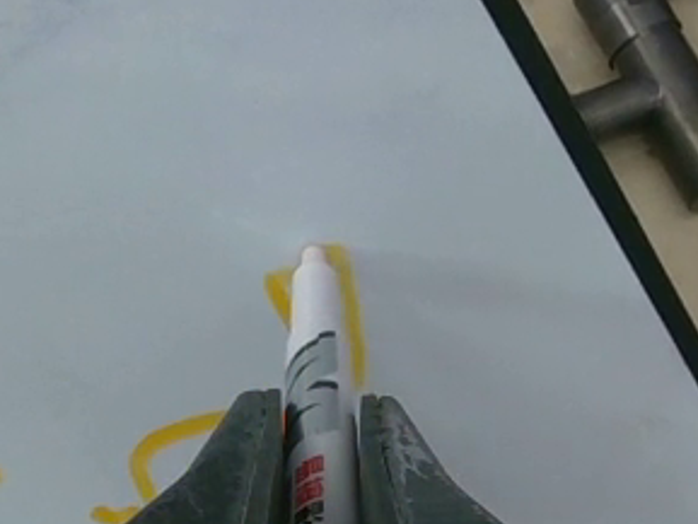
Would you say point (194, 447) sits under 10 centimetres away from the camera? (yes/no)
No.

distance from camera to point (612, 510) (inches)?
9 inches.

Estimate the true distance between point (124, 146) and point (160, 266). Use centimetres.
2 centimetres.

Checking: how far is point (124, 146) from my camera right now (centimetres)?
17 centimetres.

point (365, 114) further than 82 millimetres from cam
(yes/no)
Yes.

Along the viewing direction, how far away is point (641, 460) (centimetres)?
22 centimetres.

